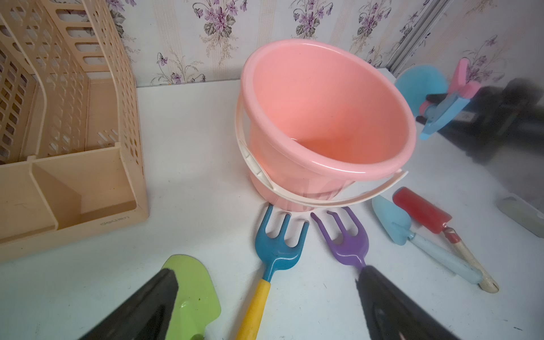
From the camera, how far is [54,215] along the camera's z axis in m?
0.218

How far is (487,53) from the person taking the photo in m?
0.540

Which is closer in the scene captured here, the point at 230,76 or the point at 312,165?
the point at 312,165

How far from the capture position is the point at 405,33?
656mm

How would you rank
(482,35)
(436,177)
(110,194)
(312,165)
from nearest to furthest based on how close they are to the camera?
1. (312,165)
2. (110,194)
3. (436,177)
4. (482,35)

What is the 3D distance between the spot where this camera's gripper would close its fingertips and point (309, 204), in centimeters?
13.1

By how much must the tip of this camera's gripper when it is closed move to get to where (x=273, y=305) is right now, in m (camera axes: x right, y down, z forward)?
(0.007, 0.128, 0.170)

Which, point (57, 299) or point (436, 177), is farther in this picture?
point (436, 177)

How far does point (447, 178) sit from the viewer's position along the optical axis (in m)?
0.467

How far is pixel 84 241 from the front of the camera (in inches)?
10.14

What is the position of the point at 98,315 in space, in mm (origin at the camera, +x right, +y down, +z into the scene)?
(-200, 163, 224)

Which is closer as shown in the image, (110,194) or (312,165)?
(312,165)

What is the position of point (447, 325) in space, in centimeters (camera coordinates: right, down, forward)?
(28.2, 23.2, 29.9)

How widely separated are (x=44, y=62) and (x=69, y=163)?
0.155 meters

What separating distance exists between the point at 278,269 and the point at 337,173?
174 mm

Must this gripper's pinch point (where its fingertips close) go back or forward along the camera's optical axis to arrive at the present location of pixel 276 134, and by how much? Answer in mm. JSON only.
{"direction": "forward", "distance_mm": 80}

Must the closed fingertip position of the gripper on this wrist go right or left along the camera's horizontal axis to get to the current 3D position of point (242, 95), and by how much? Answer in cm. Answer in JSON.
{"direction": "left", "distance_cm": 2.7}

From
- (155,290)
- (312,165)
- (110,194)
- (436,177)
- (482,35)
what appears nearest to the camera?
(155,290)

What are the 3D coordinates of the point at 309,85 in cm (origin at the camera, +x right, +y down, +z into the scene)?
(6.8, -12.7, 31.6)

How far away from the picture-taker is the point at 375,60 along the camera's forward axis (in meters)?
0.693

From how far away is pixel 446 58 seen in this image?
24.23 inches

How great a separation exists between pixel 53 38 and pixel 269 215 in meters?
0.427

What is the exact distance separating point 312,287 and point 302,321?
0.042 metres

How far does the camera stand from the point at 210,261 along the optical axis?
0.275 m

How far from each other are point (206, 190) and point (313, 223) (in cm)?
19.4

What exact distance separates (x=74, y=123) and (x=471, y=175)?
856 millimetres

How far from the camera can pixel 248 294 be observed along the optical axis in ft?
0.869
